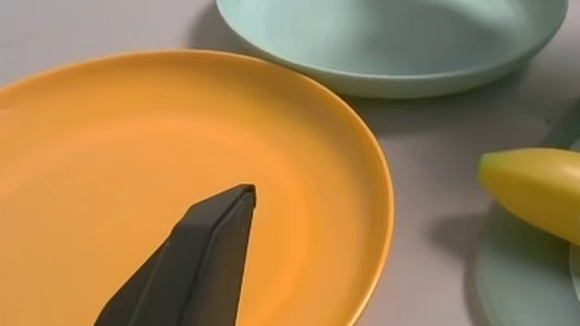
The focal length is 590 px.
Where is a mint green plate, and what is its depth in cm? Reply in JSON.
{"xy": [369, 3], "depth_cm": 36.2}
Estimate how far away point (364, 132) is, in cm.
24.9
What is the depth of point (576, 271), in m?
0.22
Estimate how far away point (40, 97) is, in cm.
26.8
